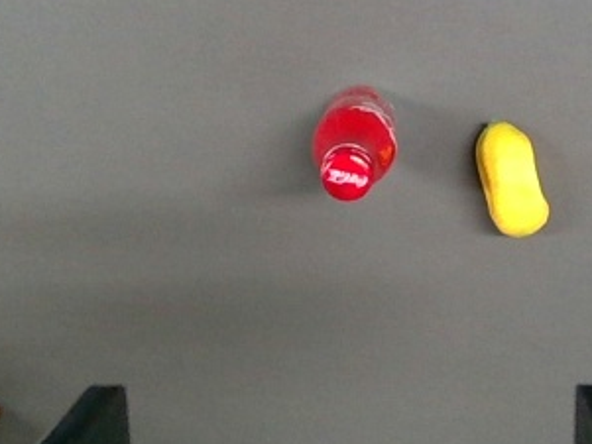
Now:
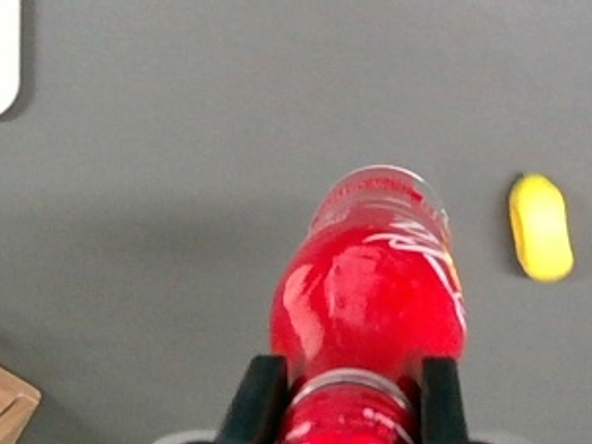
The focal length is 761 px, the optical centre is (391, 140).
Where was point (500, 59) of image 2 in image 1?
[449, 0]
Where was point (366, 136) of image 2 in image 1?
[312, 99]
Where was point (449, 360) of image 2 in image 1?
on the gripper
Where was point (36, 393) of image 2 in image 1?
out of view
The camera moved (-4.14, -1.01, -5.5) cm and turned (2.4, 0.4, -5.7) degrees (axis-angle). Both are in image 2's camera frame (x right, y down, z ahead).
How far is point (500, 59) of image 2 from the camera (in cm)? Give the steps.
In image 1: (449, 0)
Lens distortion: small
Corrected for the turn = (449, 0) rotated by (-2.4, -0.4, 5.7) degrees = (455, 39)
Shift in x = 455 − 500 = -45 px
Pixels from centre = 455 − 391 = 64 px
Depth = (focal length × move right − pixels from centre × move ahead) / shift = (761 × (-4.14) − 64 × (-5.5)) / (-45) = (-3150.54 − (-352)) / (-45) = -2798.54 / (-45) = 62.2 cm
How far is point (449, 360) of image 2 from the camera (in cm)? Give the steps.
In image 1: it moves with the camera, so can't triangulate
Depth by eye ≈ 14.5 cm
